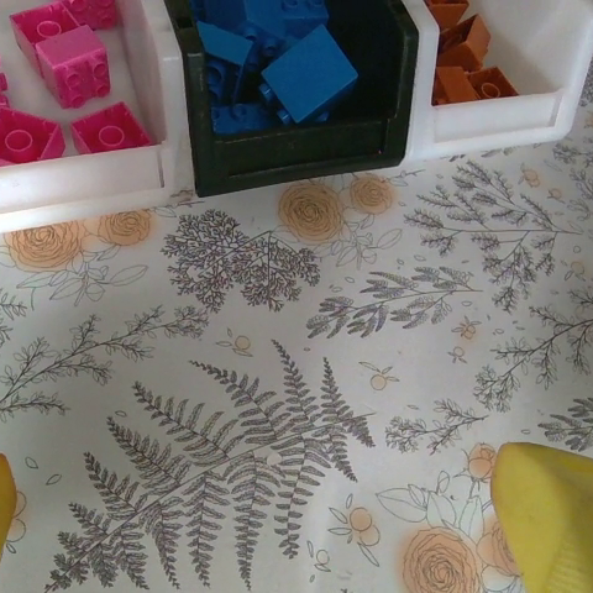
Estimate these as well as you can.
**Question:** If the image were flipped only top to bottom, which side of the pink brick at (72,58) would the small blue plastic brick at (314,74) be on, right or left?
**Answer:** Right

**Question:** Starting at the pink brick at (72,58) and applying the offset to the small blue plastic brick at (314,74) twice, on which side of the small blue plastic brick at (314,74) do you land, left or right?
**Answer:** Right

